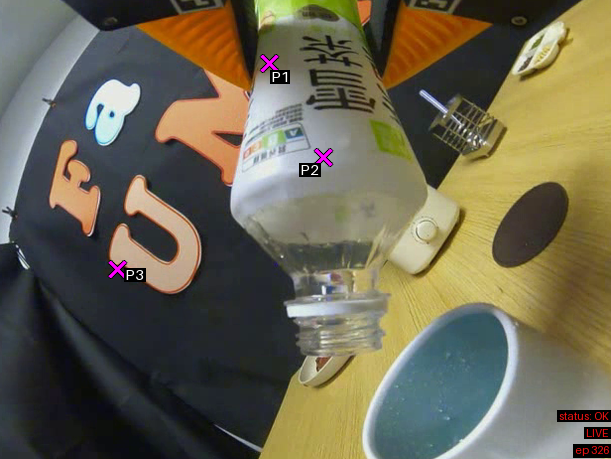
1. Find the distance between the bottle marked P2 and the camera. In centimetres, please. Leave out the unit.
7.7
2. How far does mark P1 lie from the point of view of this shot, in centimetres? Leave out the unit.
10.1
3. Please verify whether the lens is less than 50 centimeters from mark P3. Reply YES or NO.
NO
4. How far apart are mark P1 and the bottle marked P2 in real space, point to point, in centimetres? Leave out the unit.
5.6
